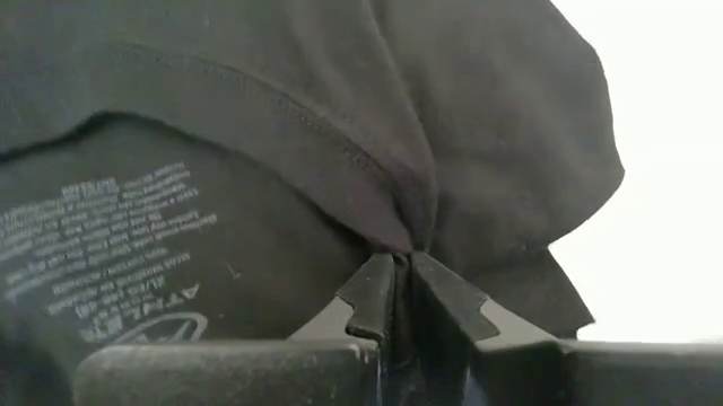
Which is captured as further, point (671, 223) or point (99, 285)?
point (671, 223)

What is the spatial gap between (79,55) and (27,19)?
0.029 m

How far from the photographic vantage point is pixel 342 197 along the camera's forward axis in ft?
0.372

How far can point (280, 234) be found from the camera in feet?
0.372

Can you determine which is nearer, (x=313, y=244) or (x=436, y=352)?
(x=436, y=352)

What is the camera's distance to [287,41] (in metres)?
0.126

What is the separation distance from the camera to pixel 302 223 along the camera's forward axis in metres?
0.116

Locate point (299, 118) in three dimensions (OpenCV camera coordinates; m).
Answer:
(-0.020, -0.028, 0.118)

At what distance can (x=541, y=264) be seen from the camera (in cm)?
13.0

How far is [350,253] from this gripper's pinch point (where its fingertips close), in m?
0.016

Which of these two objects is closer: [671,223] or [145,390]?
[145,390]

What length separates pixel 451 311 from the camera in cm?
6.9

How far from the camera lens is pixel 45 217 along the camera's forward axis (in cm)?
10.9

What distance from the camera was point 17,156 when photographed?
0.117 m

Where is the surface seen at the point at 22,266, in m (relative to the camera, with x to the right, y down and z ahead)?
(-0.098, 0.018, 0.105)

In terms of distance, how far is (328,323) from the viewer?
0.208 feet

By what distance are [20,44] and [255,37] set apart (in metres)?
0.083

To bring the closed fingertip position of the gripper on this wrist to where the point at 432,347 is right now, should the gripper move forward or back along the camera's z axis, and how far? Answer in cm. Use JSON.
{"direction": "back", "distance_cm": 2.4}

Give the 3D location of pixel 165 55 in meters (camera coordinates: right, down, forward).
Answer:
(-0.066, -0.050, 0.121)

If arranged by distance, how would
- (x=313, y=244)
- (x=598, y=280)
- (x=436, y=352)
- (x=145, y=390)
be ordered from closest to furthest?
1. (x=145, y=390)
2. (x=436, y=352)
3. (x=313, y=244)
4. (x=598, y=280)

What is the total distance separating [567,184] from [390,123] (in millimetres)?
66

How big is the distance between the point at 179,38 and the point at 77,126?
0.143 feet

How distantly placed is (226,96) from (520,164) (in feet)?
0.336

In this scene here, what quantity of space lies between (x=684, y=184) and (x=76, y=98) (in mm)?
254

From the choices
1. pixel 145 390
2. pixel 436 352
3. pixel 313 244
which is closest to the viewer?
pixel 145 390

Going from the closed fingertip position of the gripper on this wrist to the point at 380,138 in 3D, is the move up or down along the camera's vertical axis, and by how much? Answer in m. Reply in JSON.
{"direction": "up", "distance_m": 0.040}

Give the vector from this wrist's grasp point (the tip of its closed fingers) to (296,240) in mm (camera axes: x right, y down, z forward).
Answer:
(-31, -7, 5)
